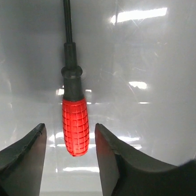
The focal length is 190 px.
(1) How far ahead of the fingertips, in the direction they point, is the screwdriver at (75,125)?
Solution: 0.7 centimetres from the fingertips.
